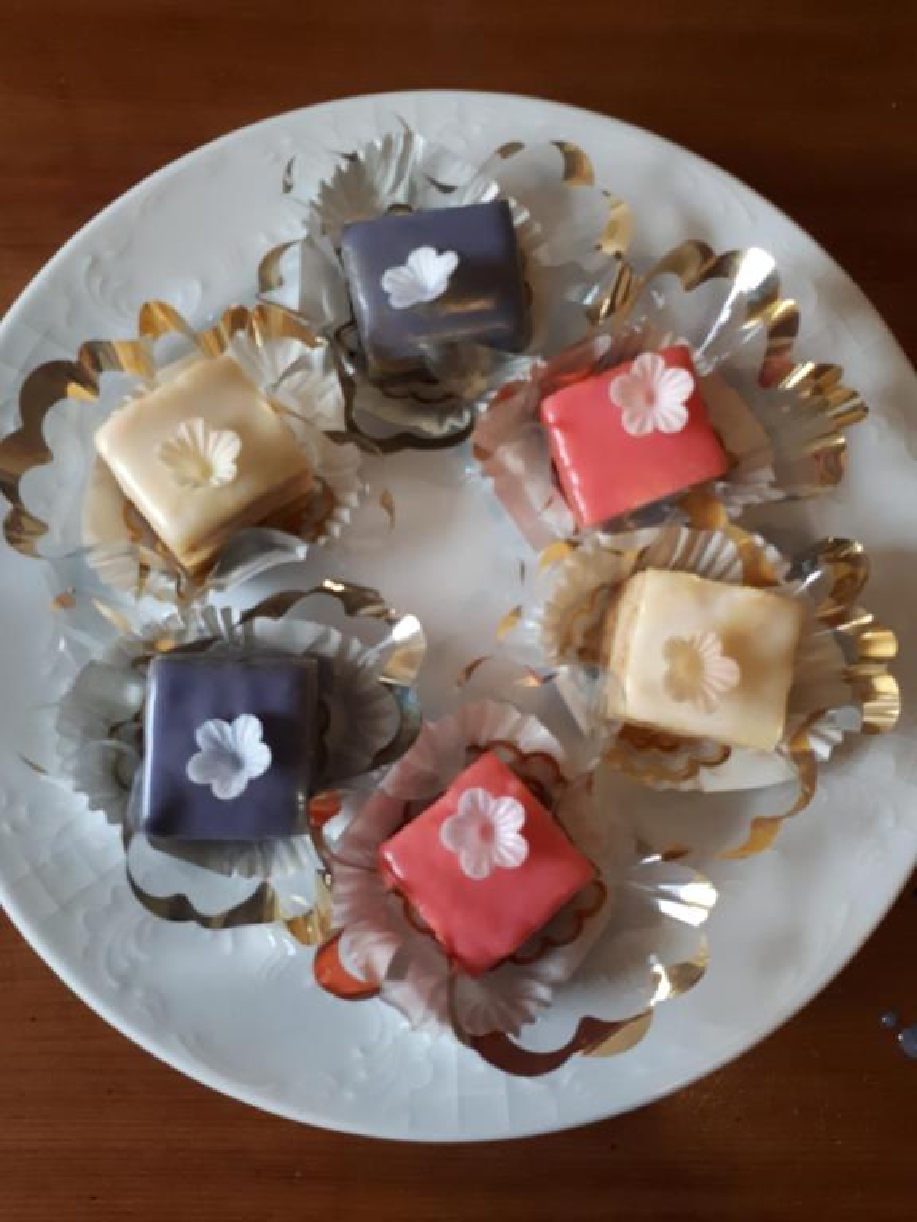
How far away from the viewer does the purple glazed petit four near (435,284) sit? Answer in a sentence.
Answer:
The distance from the camera to the purple glazed petit four near (435,284) comes out to 42.4 centimeters.
How far away from the viewer does the point at (913,634) sit? Answer in a sentence.
Answer:
The distance from the camera to the point at (913,634) comes out to 43.8 centimeters.
How far away from the viewer does the gold foil cupcake liner near (559,960) sit? Answer in a sentence.
Answer:
The distance from the camera to the gold foil cupcake liner near (559,960) comes out to 41.8 centimeters.
How far away from the viewer does the point at (911,519) sit? Answer in a sentence.
Answer:
The distance from the camera to the point at (911,519) comes out to 44.1 centimeters.
